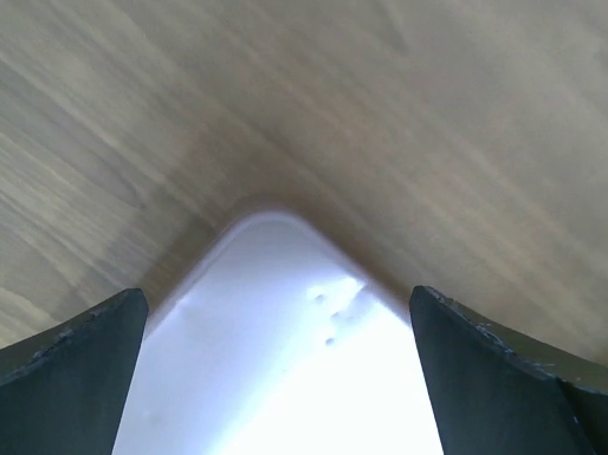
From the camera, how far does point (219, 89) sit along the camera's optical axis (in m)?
0.234

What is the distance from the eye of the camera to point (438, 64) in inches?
9.71

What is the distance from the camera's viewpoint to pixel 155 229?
0.793 feet

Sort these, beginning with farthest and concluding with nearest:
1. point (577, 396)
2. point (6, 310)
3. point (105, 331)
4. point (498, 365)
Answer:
point (6, 310) > point (105, 331) > point (498, 365) > point (577, 396)

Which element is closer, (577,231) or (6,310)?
(6,310)

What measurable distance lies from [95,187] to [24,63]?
6.8cm

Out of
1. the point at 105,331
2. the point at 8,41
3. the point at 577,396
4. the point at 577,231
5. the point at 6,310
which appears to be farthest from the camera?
the point at 577,231

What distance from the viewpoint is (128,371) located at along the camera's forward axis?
13.3cm

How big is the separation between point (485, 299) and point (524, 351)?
0.630 ft

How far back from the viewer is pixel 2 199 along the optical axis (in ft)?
0.752

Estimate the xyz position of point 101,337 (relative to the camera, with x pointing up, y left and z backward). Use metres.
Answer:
(-0.028, 0.051, -0.113)

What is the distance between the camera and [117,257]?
0.242 meters

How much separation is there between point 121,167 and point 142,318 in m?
0.113

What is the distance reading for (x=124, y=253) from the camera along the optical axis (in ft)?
0.793

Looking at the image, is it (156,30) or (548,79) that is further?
(548,79)

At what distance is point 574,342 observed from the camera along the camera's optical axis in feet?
0.938

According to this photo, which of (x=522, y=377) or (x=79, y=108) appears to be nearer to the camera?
(x=522, y=377)

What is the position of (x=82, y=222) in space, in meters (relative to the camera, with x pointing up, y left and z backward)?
(0.002, 0.116, -0.236)

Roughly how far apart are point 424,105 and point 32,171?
20.6cm

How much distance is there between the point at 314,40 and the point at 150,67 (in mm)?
83

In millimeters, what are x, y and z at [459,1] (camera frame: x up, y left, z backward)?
(115, -79, -243)

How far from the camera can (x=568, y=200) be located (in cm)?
26.9
